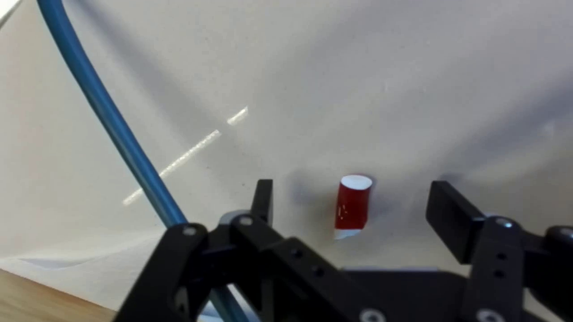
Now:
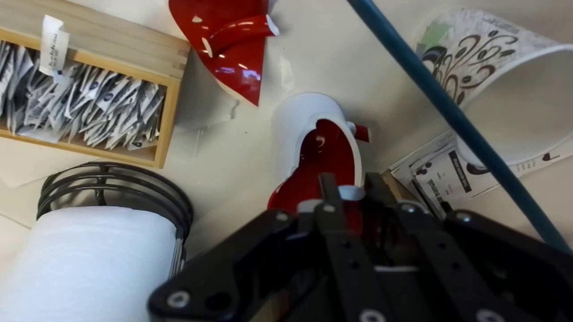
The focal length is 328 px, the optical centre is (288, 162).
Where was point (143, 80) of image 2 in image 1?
out of view
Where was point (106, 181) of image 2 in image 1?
out of view
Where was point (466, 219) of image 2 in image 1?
on the gripper
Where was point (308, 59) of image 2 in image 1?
out of view
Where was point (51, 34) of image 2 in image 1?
out of view
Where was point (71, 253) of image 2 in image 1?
out of view
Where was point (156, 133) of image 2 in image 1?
out of view
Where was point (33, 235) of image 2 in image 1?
out of view
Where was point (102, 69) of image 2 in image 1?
out of view
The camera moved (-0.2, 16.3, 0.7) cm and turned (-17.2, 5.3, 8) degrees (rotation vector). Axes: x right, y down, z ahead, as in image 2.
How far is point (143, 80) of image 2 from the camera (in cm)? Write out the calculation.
In image 1: out of view, so can't triangulate
Depth by eye ≈ 22.2 cm
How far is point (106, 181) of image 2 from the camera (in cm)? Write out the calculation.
In image 1: out of view, so can't triangulate
Depth by eye ≈ 34.3 cm
